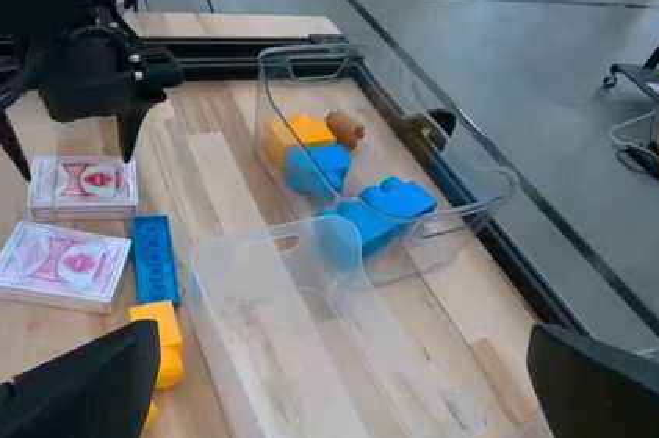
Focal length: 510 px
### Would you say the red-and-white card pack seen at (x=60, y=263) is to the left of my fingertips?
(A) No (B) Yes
(B)

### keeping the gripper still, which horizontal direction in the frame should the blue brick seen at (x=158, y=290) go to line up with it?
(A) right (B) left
(A)

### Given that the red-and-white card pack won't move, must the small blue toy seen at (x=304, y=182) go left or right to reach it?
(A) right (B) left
(B)

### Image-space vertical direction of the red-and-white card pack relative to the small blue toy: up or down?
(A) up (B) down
(B)

